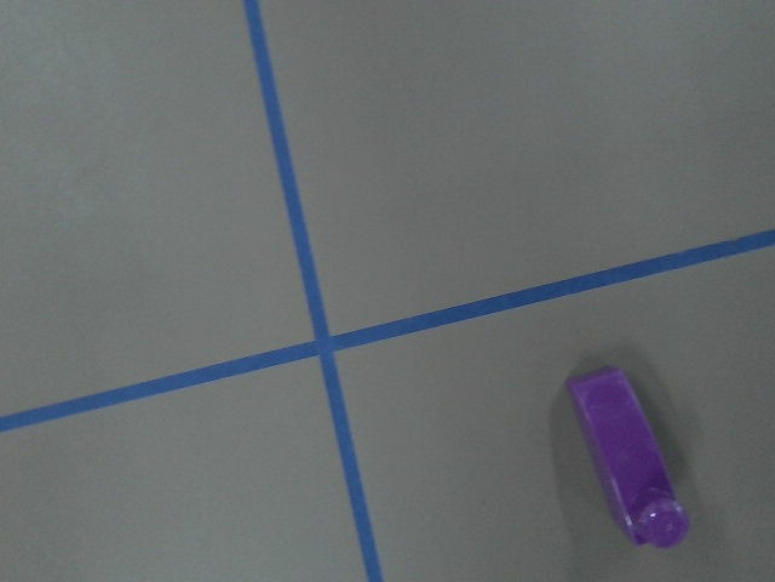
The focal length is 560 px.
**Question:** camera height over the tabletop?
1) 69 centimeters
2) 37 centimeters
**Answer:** 2

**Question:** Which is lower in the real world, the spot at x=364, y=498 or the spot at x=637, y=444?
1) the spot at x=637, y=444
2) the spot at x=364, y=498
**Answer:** 2

